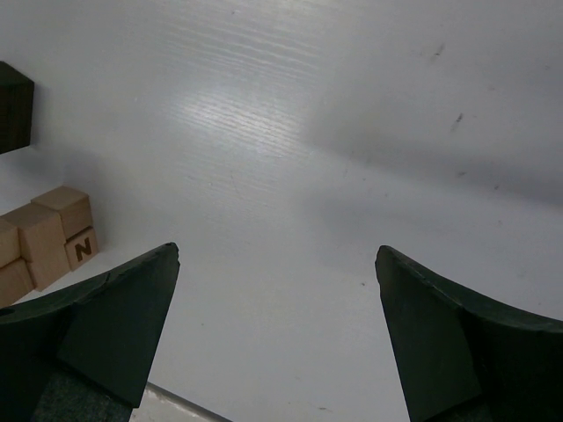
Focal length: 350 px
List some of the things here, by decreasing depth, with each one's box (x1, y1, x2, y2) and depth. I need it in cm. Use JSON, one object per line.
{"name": "wooden block", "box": [65, 228, 99, 271], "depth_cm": 30.0}
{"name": "wooden block", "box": [32, 186, 93, 239], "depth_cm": 27.8}
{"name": "wooden block", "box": [27, 245, 70, 291], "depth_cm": 26.8}
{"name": "wooden block", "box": [2, 204, 66, 262], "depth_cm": 25.3}
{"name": "wooden block", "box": [0, 258, 33, 308], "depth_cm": 25.1}
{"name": "wooden block", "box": [0, 62, 34, 154], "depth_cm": 24.3}
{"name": "wooden block", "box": [0, 219, 20, 268], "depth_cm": 23.9}

